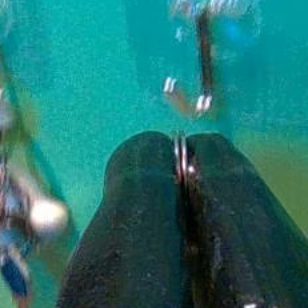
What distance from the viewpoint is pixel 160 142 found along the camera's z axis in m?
0.099

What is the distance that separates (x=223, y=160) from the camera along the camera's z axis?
91 millimetres

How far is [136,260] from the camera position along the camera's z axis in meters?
0.066

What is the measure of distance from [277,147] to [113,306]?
0.078 meters

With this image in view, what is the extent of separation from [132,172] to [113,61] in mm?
75

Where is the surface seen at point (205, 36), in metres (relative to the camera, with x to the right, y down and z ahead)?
(0.013, -0.029, 0.130)

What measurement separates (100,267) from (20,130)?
14.1cm

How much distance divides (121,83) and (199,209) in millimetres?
81

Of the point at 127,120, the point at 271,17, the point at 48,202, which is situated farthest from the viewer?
the point at 48,202

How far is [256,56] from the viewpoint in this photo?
0.406 feet

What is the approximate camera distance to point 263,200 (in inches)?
3.13

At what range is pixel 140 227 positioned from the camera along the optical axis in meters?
0.071

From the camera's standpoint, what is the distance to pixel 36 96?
0.602 feet

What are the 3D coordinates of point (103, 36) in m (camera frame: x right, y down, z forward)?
(-0.015, -0.034, 0.151)

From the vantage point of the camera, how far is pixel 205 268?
0.072m

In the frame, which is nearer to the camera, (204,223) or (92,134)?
(204,223)

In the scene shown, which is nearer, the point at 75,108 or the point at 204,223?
the point at 204,223

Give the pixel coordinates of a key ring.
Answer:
[182,154]
